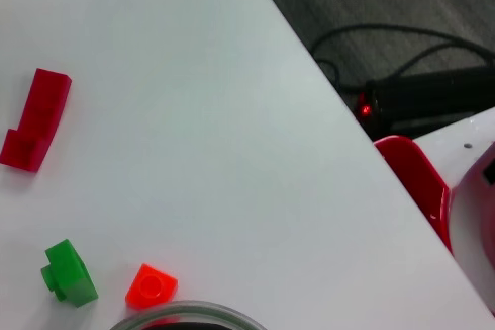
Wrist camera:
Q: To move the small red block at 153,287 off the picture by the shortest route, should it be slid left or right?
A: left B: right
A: A
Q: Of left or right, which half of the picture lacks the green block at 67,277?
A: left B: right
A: B
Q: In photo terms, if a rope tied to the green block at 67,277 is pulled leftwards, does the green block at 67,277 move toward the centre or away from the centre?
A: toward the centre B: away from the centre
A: B
